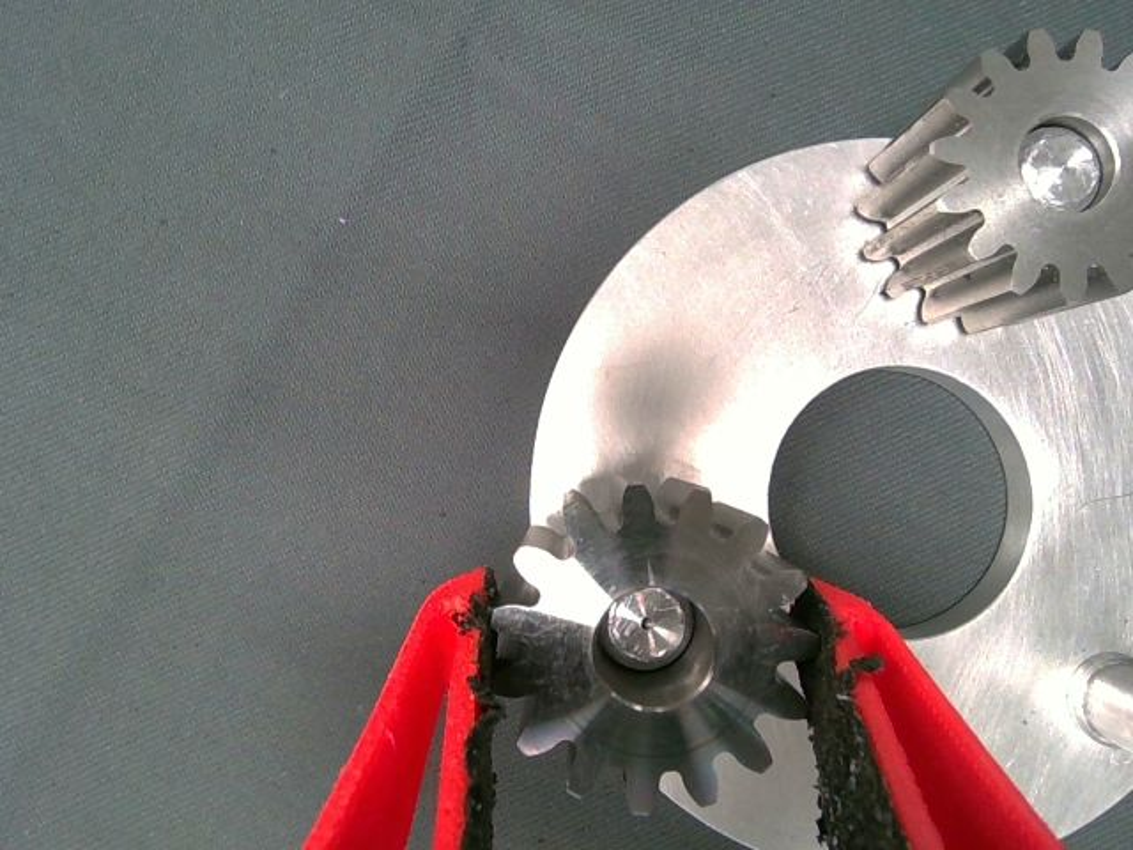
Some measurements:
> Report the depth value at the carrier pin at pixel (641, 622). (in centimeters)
I'd say 8.5 centimeters.
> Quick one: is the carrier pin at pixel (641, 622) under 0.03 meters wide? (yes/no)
yes
